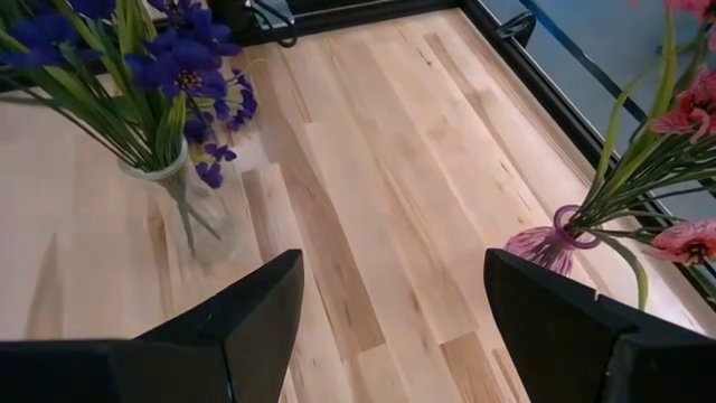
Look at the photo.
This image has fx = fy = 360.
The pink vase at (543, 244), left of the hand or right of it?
right

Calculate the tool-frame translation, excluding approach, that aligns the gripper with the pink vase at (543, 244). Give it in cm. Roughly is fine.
right by 14 centimeters / down by 9 centimeters

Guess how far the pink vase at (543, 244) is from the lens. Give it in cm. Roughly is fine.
31 centimeters

